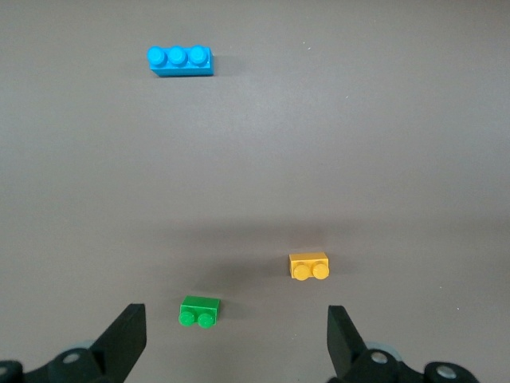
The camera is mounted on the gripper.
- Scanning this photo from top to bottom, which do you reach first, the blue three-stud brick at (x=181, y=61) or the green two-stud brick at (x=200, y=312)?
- The blue three-stud brick.
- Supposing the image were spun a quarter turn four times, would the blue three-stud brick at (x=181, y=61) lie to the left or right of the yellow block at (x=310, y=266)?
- Left.
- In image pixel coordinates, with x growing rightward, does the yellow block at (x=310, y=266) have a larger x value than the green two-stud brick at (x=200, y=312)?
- Yes.
